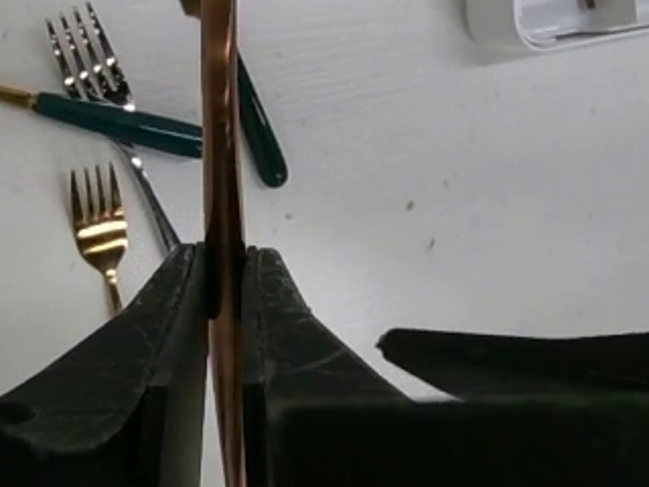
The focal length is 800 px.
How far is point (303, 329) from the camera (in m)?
0.099
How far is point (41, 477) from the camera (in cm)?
4.4
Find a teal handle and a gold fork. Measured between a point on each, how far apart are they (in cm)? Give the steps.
Teal handle: pixel (138, 128), depth ≈ 36.0 cm
Gold fork: pixel (98, 214), depth ≈ 37.2 cm
Offset in the image plane ≈ 4.4 cm
Depth offset = 37.2 − 36.0 = 1.2 cm
Total distance = √(offset in the image plane² + depth offset²) = √(4.4² + 1.2²) = 4.6 cm
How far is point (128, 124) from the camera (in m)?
0.359
